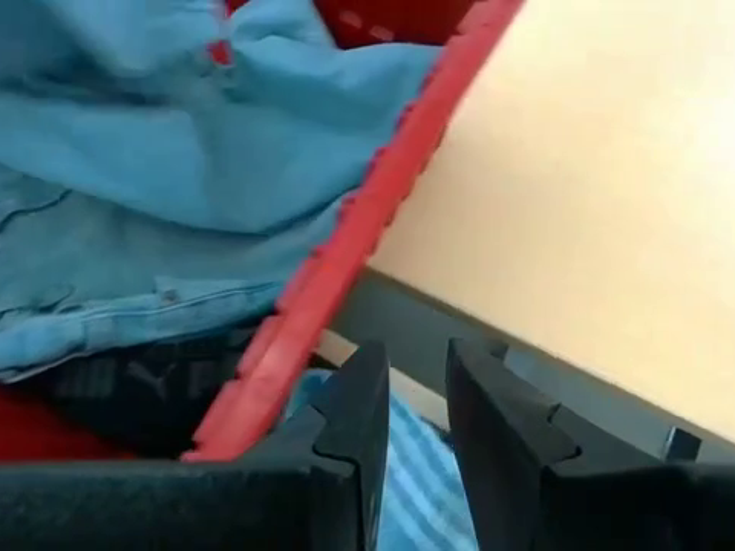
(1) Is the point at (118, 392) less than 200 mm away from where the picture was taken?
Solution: No.
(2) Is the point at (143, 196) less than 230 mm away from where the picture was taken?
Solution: No.
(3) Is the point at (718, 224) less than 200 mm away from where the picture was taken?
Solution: No.
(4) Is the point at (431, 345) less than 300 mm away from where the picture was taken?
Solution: No.
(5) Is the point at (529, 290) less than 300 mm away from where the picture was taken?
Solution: No.
